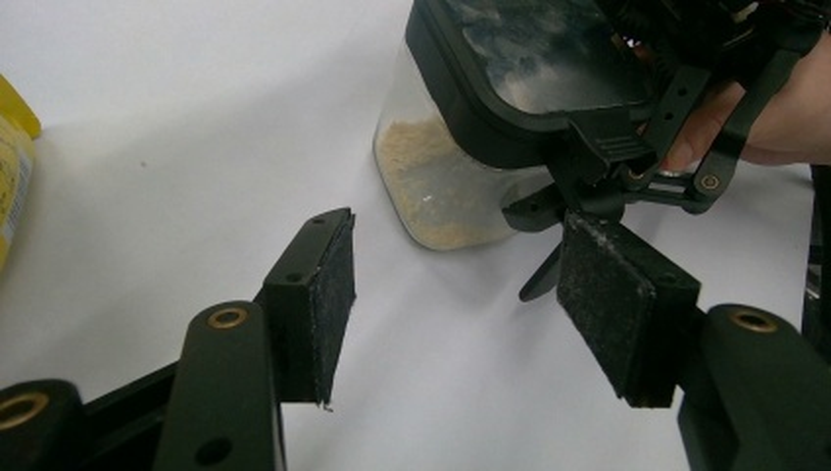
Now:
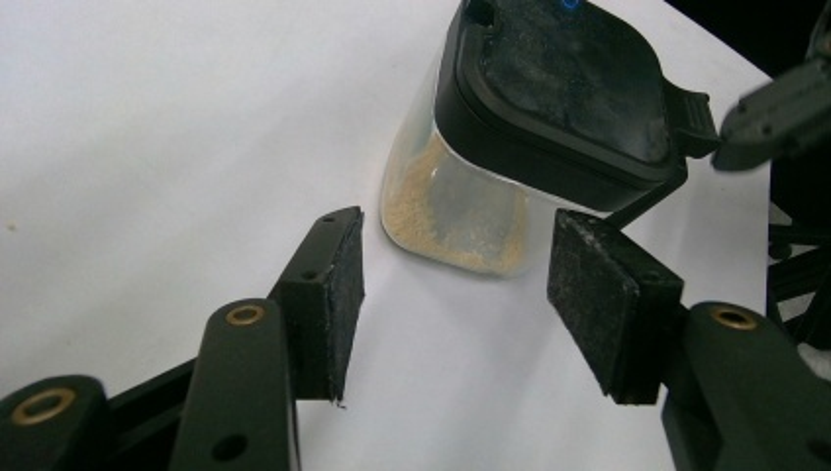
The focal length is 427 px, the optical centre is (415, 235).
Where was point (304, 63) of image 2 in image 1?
[369, 51]
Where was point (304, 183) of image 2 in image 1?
[366, 147]
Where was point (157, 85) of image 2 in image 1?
[250, 64]
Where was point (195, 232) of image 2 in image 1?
[277, 179]
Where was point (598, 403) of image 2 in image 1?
hidden
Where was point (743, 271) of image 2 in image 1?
[782, 255]
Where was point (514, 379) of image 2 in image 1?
[545, 323]
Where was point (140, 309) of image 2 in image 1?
[234, 233]
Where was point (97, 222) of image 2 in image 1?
[203, 165]
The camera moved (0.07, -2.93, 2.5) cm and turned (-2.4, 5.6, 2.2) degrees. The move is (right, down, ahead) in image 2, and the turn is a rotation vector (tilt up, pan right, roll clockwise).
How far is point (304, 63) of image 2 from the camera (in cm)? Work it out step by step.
Same point in image 1: (369, 51)
Lens distortion: small
With the camera's turn undone = (369, 51) rotated by (2.4, -5.6, -2.2) degrees = (317, 29)
Parallax in y = 29 − 63 = -34 px
Pixels from centre = 29 − 235 = -206 px
Depth = (focal length × move down − pixels from centre × move ahead) ÷ parallax = (427 × (-2.93) − (-206) × 2.5) ÷ (-34) = (-1251.11 − (-515)) ÷ (-34) = -736.11 ÷ (-34) = 21.7 cm
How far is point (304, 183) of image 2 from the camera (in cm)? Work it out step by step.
Same point in image 1: (366, 147)
Lens distortion: small
With the camera's turn undone = (366, 147) rotated by (2.4, -5.6, -2.2) degrees = (319, 129)
Parallax in y = 129 − 183 = -54 px
Pixels from centre = 129 − 235 = -106 px
Depth = (focal length × move down − pixels from centre × move ahead) ÷ parallax = (427 × (-2.93) − (-106) × 2.5) ÷ (-54) = (-1251.11 − (-265)) ÷ (-54) = -986.11 ÷ (-54) = 18.3 cm
